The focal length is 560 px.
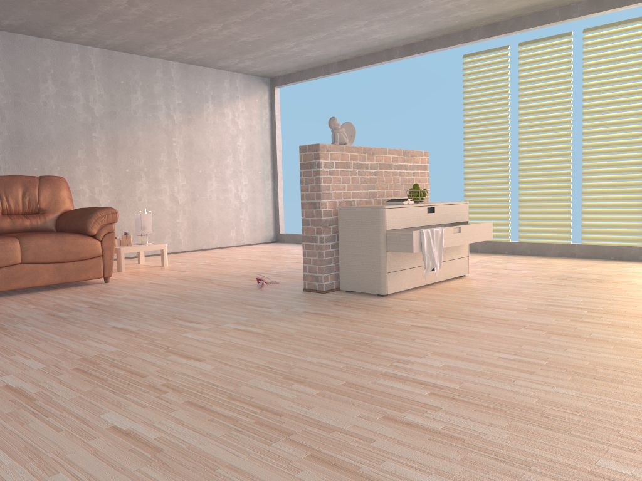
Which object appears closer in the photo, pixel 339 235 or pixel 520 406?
pixel 520 406

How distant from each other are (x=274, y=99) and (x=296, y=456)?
735 centimetres

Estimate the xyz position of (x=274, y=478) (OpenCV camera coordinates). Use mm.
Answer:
(-116, 588, 1375)

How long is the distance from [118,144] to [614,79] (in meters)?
5.36

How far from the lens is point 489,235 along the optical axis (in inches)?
171

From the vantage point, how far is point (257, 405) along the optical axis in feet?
6.10

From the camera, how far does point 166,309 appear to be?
3.54 metres

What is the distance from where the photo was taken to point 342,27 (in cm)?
592

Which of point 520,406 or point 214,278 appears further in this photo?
point 214,278

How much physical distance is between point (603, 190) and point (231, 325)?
4.07 metres

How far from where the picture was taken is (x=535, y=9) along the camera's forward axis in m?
5.51

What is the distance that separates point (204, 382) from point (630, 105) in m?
4.82

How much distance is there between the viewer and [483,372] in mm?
2124

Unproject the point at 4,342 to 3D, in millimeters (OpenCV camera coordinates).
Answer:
(-1599, 518, 2811)

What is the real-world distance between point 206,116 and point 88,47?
171 cm

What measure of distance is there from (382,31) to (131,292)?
3.89 meters

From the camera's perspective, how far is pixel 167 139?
7.10 m

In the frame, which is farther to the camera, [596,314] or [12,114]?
[12,114]

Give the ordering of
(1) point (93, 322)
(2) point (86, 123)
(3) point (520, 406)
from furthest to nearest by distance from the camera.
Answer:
(2) point (86, 123) → (1) point (93, 322) → (3) point (520, 406)

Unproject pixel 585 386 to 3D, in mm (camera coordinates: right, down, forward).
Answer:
(926, 511, 1948)

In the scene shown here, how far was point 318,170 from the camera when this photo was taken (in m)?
3.89

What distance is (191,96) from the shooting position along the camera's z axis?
7345 millimetres

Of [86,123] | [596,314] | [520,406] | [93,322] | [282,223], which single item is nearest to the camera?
[520,406]
